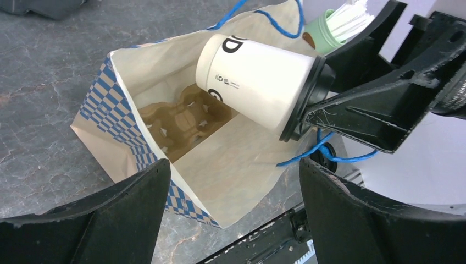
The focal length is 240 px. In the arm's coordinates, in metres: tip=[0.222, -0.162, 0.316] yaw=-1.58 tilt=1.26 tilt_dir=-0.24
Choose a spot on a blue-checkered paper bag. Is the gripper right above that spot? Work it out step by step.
Blue-checkered paper bag: at (222, 181)
Spot straight below the gripper: (126, 191)
Gap right in the image ≈ 0.068 m
Gap up in the image ≈ 0.003 m
Image right, in the arm's axes = (cos(yaw), sin(yaw)) = (cos(-1.58), sin(-1.58)) = (-0.009, -1.000)
Image up, in the arm's axes = (-sin(yaw), cos(yaw)) = (1.000, -0.009)
Move = gap right × image right + gap up × image up = 0.068 × (-0.009, -1.000) + 0.003 × (1.000, -0.009) = (0.002, -0.068) m
Goal = tip + move = (0.222, -0.162) + (0.002, -0.068) = (0.224, -0.230) m
Length of the move = √(0.002² + (-0.068)²) = 0.068 m
Lined up (within 0.02 m)? 0.068 ≥ 0.02, so no
